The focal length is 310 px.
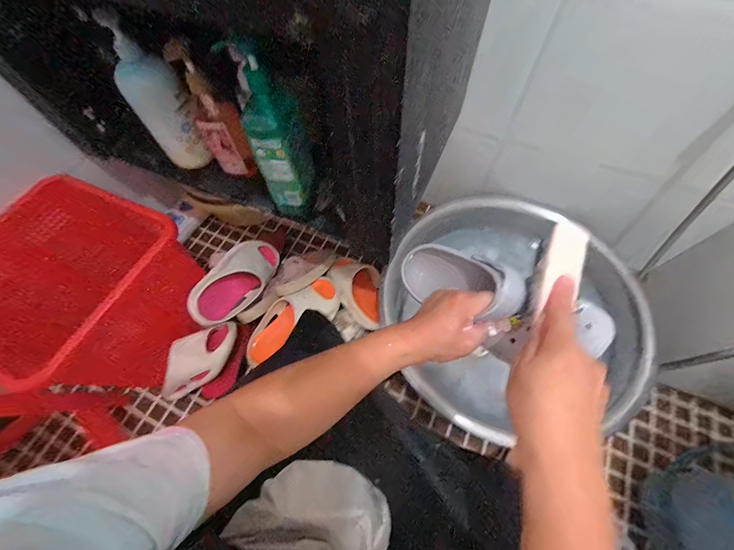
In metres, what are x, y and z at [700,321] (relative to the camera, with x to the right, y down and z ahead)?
(0.823, 0.114, 0.762)

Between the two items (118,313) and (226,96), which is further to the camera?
(118,313)

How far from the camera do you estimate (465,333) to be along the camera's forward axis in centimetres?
31.9

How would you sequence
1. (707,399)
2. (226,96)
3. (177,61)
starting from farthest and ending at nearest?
(707,399)
(226,96)
(177,61)

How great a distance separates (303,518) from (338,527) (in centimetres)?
4.1

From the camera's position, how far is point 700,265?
756mm

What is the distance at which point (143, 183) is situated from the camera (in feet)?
2.554

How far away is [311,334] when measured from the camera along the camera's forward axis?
0.523 m

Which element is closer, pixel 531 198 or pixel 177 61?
pixel 177 61

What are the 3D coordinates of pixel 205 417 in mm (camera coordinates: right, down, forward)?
(-153, 135, 292)

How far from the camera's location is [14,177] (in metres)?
0.594

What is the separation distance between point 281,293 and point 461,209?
544 mm

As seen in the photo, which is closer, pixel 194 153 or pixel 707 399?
pixel 194 153

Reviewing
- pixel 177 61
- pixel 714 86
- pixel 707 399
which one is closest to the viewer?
pixel 177 61

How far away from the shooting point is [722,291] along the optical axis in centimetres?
71.9

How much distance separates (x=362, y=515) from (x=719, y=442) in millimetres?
874

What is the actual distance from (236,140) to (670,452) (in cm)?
114.6

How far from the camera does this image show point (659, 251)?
67.9cm

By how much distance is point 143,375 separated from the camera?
0.764 metres

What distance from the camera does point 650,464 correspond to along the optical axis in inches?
27.43

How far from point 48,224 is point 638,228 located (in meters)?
1.242

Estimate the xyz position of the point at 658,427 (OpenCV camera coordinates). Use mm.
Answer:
(682, 358, 721)

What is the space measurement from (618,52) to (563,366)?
0.724 meters
